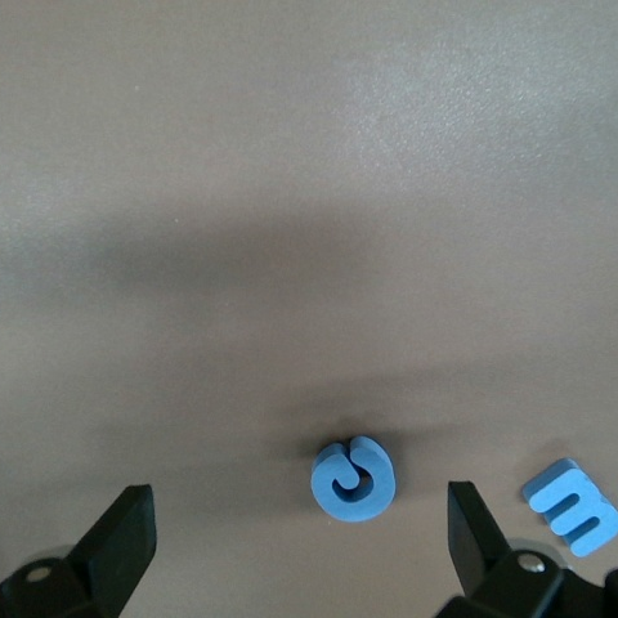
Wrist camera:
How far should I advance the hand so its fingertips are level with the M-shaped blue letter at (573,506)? 1.0 inches.
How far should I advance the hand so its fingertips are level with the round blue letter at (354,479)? 1.0 inches.
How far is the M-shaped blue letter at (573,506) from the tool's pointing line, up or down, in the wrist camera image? Down by 0.8 inches.
